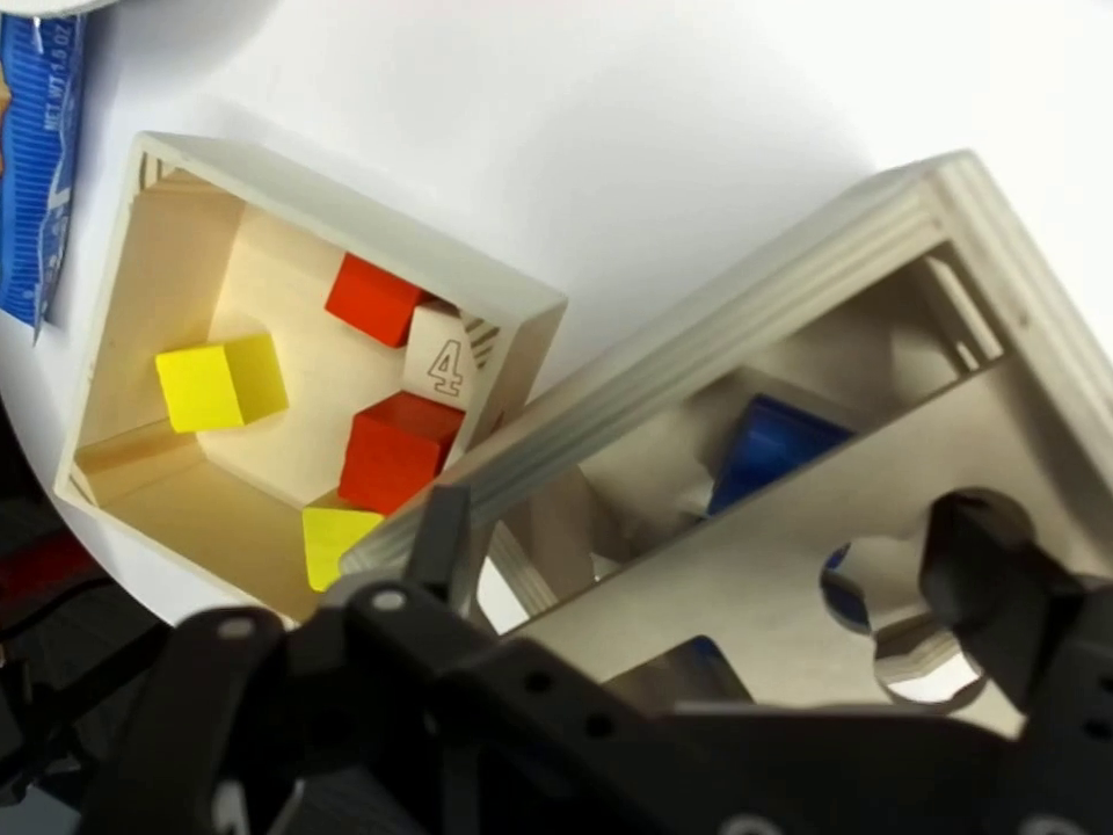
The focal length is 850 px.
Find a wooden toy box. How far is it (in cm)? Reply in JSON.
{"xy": [240, 227], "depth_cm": 32.1}
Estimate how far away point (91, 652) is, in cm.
147.5
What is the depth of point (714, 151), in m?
0.27
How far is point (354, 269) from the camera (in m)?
0.29
